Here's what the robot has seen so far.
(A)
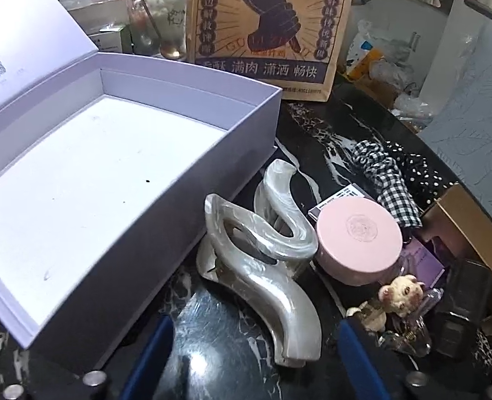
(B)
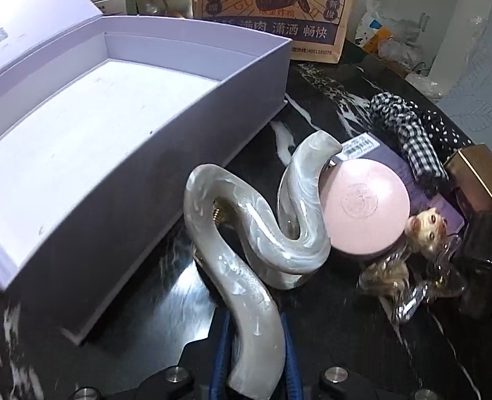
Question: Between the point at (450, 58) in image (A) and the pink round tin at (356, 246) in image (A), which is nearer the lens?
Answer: The pink round tin at (356, 246) in image (A).

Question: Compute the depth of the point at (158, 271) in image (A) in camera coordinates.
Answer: 15.0 cm, roughly.

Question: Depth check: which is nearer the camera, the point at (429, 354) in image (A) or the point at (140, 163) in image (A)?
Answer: Looks like the point at (429, 354) in image (A).

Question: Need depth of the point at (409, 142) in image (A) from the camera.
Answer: That's 29.5 cm.

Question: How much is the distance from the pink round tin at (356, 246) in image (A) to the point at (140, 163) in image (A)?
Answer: 17.2 cm or so.

